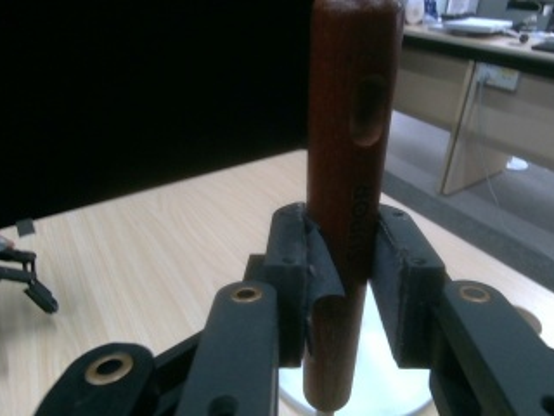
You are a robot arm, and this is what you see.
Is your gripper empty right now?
No, there is an object held between my gripper's fingers.
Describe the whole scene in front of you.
My gripper is holding a dark red-brown wooden handle upright above a light wood-grain table, with a pale round item on the table beneath it. Part of another black device shows at the left edge, and the area behind the table on that side is very dark. In the background on the right there is an office-style desk with some items on it.
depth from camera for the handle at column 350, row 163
Around 3 inches.
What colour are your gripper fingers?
My gripper fingers are black.
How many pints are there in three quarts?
There are six pints in three quarts.
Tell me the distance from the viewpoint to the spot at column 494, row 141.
Around 68 inches.
